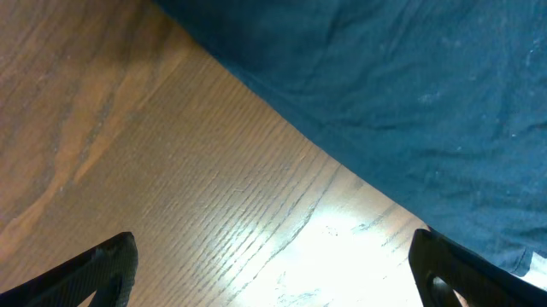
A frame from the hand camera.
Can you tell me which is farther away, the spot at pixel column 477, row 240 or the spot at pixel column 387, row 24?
The spot at pixel column 477, row 240.
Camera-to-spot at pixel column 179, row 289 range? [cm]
23.6 cm.
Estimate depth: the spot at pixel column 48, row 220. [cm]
21.5 cm.
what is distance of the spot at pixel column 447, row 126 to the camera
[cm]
22.1 cm.
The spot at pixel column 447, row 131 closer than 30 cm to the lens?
Yep.
